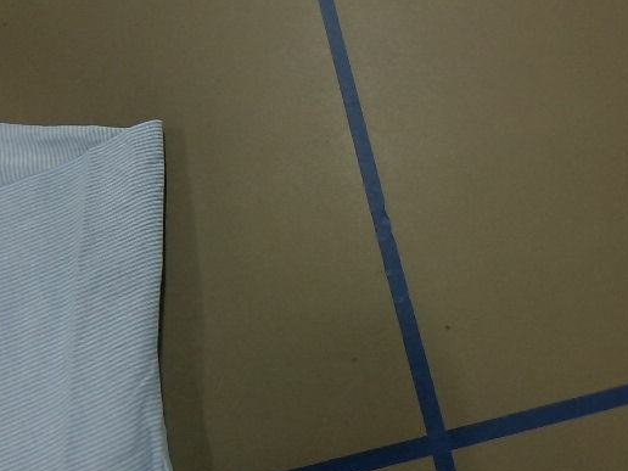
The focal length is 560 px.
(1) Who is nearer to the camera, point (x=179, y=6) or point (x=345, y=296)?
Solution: Point (x=345, y=296)
